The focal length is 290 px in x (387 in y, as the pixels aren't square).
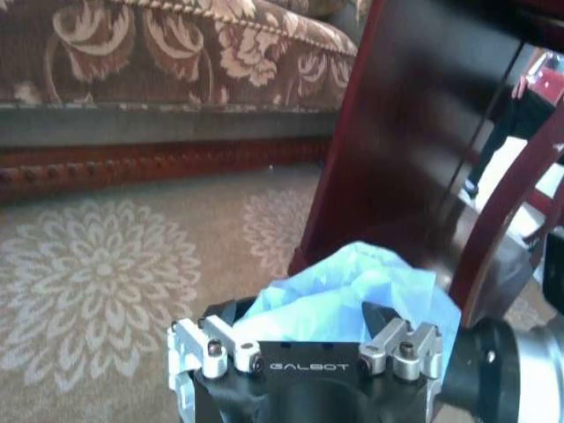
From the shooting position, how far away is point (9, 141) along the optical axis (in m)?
0.593

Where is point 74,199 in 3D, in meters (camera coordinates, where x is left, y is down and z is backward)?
(0.588, -0.032, -0.789)

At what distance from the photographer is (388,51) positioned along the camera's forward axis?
2.100 ft

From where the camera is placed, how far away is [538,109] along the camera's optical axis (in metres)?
1.456

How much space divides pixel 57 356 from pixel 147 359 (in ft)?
0.505

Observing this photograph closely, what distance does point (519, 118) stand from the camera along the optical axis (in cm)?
148.9

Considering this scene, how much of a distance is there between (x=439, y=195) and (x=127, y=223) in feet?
4.185

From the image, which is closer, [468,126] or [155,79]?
[155,79]

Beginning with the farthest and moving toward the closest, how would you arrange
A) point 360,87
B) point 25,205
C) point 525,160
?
point 25,205 > point 360,87 > point 525,160

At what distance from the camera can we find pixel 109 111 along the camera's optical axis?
67.5 cm

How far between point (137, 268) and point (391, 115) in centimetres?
72.1

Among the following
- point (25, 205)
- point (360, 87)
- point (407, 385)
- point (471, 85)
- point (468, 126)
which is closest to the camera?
point (407, 385)

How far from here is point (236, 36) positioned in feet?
2.403

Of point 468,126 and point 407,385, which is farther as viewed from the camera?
point 468,126

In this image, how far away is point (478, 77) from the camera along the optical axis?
1.025 metres

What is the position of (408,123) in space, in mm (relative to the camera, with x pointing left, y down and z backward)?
(-359, -202, -848)

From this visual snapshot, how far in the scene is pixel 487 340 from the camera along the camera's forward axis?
0.212 meters

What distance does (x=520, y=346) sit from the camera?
0.672 ft

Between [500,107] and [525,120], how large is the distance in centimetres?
25.1

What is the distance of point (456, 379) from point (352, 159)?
1.862ft

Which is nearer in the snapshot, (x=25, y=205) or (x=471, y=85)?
(x=25, y=205)

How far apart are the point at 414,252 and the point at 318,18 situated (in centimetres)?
77.3

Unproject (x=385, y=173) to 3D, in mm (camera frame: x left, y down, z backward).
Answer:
(-309, -98, -899)
